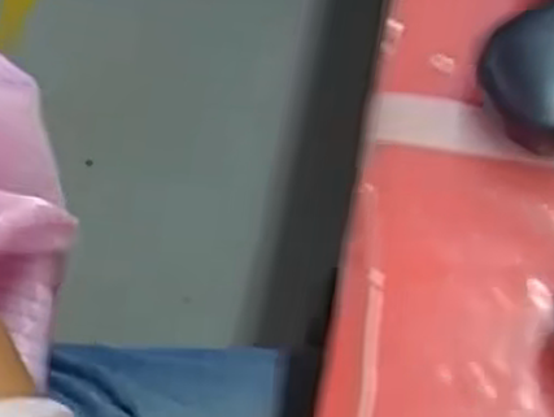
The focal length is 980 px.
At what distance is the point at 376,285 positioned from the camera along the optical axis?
28.6cm

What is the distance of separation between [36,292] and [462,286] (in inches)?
4.84

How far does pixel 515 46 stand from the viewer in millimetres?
296

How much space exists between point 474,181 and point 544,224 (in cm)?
2.7

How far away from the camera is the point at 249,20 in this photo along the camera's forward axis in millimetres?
1850

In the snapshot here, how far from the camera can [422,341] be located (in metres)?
0.276

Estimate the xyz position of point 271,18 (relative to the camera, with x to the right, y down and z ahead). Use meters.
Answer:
(-0.008, -0.339, 1.784)

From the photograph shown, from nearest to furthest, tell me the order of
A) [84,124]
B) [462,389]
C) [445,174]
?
1. [462,389]
2. [445,174]
3. [84,124]

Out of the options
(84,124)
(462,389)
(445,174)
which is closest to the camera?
(462,389)

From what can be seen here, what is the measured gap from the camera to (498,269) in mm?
284

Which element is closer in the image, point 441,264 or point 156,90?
point 441,264

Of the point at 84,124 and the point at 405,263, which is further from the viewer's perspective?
the point at 84,124

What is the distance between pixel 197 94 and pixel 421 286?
5.129ft

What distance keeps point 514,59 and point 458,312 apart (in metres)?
0.079

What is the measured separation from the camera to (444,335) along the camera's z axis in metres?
0.275

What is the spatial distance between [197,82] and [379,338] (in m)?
1.577

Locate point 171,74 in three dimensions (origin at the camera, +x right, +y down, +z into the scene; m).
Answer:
(-0.195, -0.249, 1.871)

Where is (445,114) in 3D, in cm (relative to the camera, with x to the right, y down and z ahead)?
(5.5, -3.0, 31.8)

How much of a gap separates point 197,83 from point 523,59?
1561 millimetres

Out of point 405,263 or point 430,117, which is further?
point 430,117

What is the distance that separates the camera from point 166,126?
184.8cm

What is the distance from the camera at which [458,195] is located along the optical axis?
300mm

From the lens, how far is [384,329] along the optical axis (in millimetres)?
281
